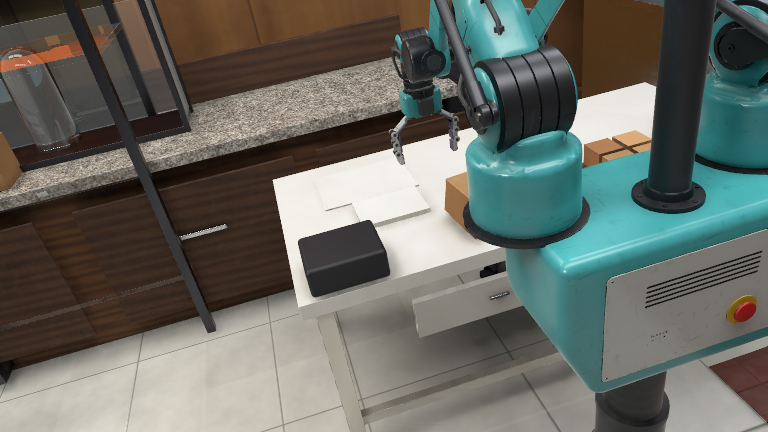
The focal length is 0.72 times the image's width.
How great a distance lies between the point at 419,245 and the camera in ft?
5.262

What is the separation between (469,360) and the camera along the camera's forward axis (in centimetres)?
218.2

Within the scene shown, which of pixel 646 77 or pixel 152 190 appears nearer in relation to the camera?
pixel 152 190

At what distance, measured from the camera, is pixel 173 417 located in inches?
85.80

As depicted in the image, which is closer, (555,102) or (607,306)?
(555,102)

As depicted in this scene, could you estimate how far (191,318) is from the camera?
2.689m

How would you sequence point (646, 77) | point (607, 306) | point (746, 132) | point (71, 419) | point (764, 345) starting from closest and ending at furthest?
1. point (607, 306)
2. point (746, 132)
3. point (764, 345)
4. point (71, 419)
5. point (646, 77)

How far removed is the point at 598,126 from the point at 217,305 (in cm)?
187.8

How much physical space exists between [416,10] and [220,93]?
1.418 meters

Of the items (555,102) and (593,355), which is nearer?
(555,102)

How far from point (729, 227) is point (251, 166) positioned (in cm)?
191.0

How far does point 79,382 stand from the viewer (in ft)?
7.988

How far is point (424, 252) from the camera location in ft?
5.154

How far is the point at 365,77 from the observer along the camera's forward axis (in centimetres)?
266.6

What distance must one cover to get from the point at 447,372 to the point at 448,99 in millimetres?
1186

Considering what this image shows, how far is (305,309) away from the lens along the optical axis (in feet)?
4.805

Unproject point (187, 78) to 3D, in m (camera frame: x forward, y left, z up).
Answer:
(2.679, 0.944, 0.660)

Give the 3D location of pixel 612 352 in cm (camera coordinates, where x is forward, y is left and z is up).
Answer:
(74.6, -30.6, -18.3)

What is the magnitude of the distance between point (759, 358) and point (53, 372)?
9.434 ft

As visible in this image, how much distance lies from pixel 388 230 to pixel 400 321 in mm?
848

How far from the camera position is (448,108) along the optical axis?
8.317 ft

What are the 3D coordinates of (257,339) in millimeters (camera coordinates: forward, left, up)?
(2485, 564, -550)

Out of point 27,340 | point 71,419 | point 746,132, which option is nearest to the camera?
point 746,132
